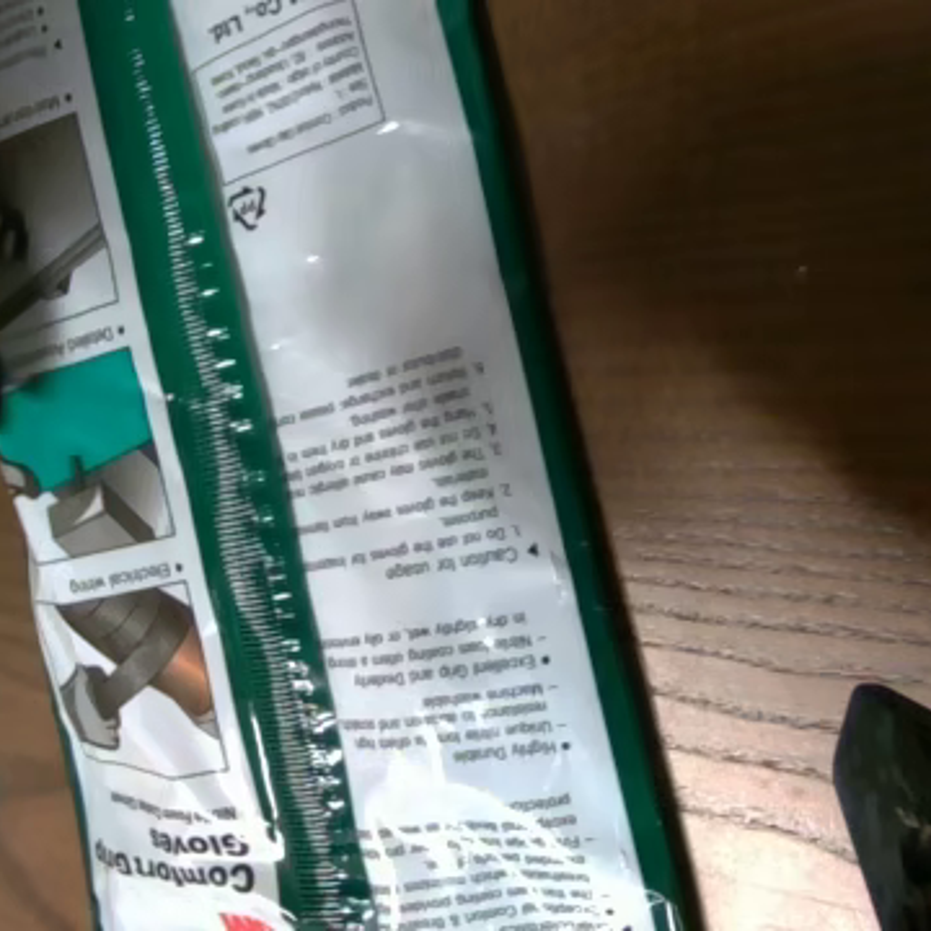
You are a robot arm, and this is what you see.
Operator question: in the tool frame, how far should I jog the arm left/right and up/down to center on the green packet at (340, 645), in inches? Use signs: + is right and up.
[-0.4, -0.9]
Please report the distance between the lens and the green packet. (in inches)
6.1
